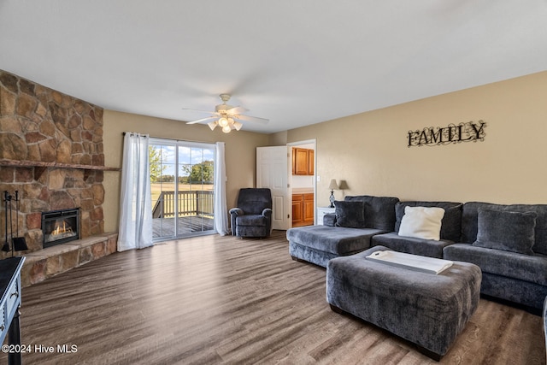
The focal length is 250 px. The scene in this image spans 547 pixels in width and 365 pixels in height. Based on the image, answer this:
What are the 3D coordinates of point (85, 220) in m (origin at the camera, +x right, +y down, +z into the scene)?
(-3.14, 0.63, 4.14)

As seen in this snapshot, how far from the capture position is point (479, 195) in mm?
3410

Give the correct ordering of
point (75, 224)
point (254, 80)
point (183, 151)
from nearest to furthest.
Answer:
point (254, 80) < point (75, 224) < point (183, 151)

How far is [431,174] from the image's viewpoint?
12.7 feet

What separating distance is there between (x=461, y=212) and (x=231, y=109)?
3.44 metres

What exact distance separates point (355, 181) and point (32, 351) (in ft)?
15.5

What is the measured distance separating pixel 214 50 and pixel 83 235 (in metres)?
3.72

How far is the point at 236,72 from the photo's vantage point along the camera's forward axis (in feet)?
9.64

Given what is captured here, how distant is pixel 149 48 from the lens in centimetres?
243

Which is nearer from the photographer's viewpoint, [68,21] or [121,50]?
[68,21]

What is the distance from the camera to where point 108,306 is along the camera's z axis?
97.4 inches

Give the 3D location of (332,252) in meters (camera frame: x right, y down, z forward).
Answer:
(0.78, 0.94, 3.31)

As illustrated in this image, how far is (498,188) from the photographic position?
325cm

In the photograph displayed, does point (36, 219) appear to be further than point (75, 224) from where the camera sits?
No

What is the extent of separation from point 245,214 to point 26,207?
3.68 m

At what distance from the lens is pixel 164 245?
4848mm

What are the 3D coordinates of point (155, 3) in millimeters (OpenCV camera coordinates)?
(-869, -1321, 1829)

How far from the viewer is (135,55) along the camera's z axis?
256 cm

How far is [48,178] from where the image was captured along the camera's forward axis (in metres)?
3.53

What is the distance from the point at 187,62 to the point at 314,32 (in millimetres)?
1417

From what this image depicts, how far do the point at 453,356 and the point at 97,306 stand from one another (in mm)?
3121

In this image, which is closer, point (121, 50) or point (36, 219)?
point (121, 50)

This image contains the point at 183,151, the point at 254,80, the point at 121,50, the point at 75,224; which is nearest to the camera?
the point at 121,50
